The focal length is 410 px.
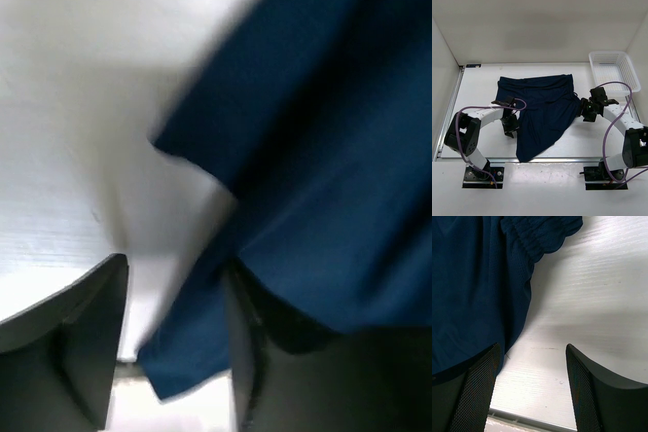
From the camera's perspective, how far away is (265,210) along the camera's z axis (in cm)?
13.0

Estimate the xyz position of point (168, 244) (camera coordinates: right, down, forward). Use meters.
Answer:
(-0.018, 0.010, 0.147)

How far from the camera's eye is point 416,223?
0.508 ft

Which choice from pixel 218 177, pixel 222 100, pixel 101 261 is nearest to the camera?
pixel 222 100

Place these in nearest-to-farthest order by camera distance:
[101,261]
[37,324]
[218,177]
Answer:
[37,324]
[218,177]
[101,261]

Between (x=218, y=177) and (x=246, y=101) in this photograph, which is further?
(x=218, y=177)

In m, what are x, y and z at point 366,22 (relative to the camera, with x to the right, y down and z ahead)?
(0.034, -0.044, 0.094)

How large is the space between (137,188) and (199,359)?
5.05 inches

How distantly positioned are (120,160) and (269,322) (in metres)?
0.060

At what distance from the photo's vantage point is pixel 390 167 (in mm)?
129

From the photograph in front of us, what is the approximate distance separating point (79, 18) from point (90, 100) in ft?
0.065

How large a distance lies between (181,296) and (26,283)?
6.4cm

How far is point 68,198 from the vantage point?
118mm

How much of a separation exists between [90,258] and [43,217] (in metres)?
0.028

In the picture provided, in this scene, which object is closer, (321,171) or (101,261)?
(321,171)

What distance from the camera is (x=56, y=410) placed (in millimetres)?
73

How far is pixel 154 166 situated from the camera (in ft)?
0.379

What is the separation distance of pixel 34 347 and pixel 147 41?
6.5 centimetres

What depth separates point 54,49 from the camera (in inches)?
3.29

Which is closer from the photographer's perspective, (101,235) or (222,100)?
(222,100)

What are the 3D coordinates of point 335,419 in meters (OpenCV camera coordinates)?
(0.013, 0.023, 0.046)

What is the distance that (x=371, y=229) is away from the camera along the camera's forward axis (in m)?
0.155

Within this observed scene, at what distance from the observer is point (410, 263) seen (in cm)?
16.9
